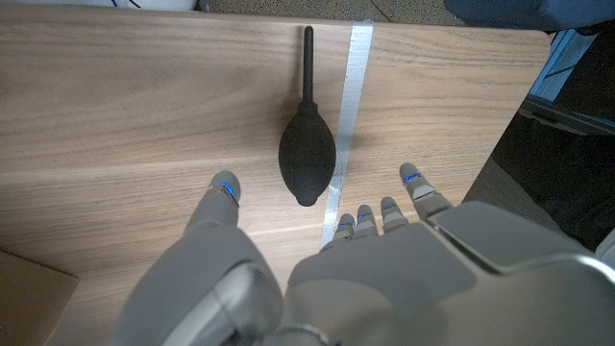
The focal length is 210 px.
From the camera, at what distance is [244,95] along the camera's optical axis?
0.600 ft

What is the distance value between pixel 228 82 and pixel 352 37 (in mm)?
107

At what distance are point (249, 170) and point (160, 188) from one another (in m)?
0.090

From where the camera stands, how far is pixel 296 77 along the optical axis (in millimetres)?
183

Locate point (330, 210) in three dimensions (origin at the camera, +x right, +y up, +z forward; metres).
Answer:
(0.029, -0.034, 0.285)

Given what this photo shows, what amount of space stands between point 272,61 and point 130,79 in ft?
0.353

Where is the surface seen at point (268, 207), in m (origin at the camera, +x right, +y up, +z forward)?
(-0.049, -0.026, 0.259)

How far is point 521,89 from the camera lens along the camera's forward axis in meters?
0.236

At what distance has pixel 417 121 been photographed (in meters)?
0.233

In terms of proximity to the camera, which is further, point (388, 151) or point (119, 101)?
point (388, 151)

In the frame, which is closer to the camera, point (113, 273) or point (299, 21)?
point (299, 21)

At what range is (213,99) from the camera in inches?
7.08

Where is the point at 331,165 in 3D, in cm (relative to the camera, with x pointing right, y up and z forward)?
(2.0, 1.5, 18.9)

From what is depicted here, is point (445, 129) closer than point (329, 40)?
No

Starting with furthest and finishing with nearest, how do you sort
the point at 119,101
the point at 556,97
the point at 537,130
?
the point at 556,97
the point at 537,130
the point at 119,101

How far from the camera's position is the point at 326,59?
0.588 ft

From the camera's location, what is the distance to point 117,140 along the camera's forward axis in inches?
7.20

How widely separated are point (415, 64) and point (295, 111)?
11.8 centimetres

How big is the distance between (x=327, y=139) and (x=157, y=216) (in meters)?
0.203

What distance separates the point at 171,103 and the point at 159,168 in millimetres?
63

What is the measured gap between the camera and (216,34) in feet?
0.510

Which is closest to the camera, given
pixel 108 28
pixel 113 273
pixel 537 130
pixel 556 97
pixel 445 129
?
pixel 108 28

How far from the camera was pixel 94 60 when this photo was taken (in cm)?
15.0
